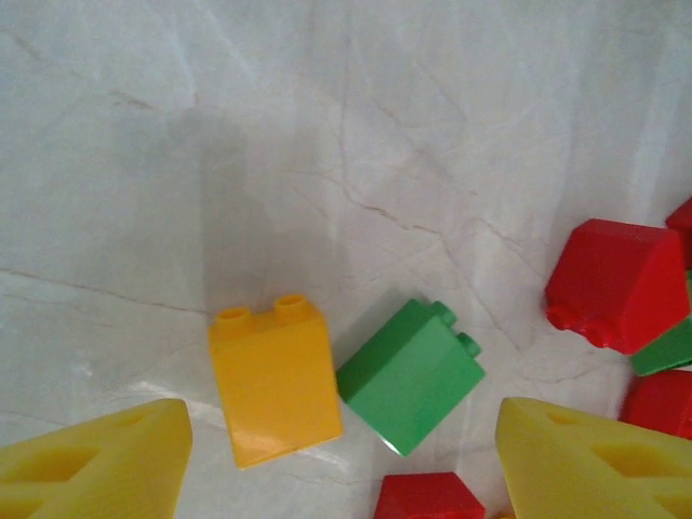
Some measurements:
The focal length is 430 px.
**Question:** Quick one: depth of pixel 174,390?
**Answer:** 121 mm

**Question:** Need depth of the shiny yellow brick at 275,378 from the camera.
**Answer:** 113 mm

**Question:** How far from the camera would you say pixel 409,44 is?
**Answer:** 122 mm

**Question:** How far back from the lens is pixel 422,288?
**Answer:** 141 mm

